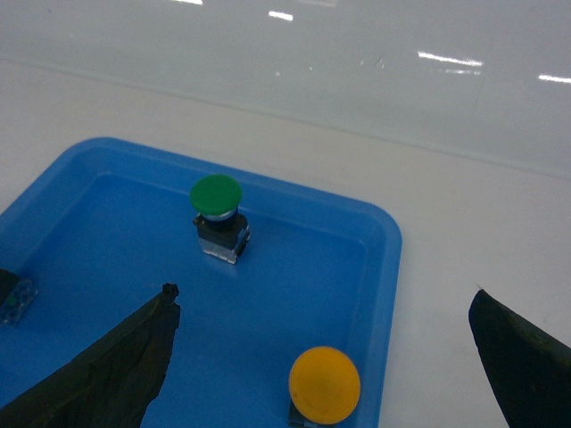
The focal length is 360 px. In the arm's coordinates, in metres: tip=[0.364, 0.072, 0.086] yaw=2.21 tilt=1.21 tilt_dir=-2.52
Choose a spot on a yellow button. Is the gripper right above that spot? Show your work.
Yellow button: pixel (323, 386)
Where the gripper would land: (299, 399)
Offset right in the picture ~ 0.013 m
Offset up in the picture ~ 0.007 m
Picture right, in the arm's axes = (cos(yaw), sin(yaw)) = (cos(2.21), sin(2.21)) = (-0.597, 0.803)
Picture up, in the arm's axes = (-sin(yaw), cos(yaw)) = (-0.803, -0.597)
Move = offset right * picture right + offset up * picture up = 0.013 * (-0.597, 0.803) + 0.007 * (-0.803, -0.597) = (-0.013, 0.006) m
Target = tip + move = (0.364, 0.072) + (-0.013, 0.006) = (0.351, 0.078) m
Length of the move = sqrt((-0.013)**2 + 0.006**2) = 0.014 m
Lined up (within 0.02 m)? 0.014 < 0.02, so yes
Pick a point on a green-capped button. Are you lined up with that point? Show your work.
Green-capped button: pixel (216, 197)
Where the gripper would land: (299, 399)
Offset right in the picture ~ -0.064 m
Offset up in the picture ~ 0.137 m
Picture right, in the arm's axes = (cos(yaw), sin(yaw)) = (cos(2.21), sin(2.21)) = (-0.597, 0.803)
Picture up, in the arm's axes = (-sin(yaw), cos(yaw)) = (-0.803, -0.597)
Move = offset right * picture right + offset up * picture up = -0.064 * (-0.597, 0.803) + 0.137 * (-0.803, -0.597) = (-0.072, -0.133) m
Target = tip + move = (0.364, 0.072) + (-0.072, -0.133) = (0.292, -0.061) m
Length of the move = sqrt((-0.072)**2 + (-0.133)**2) = 0.151 m
Lined up (within 0.02 m)? 0.151 >= 0.02, so no
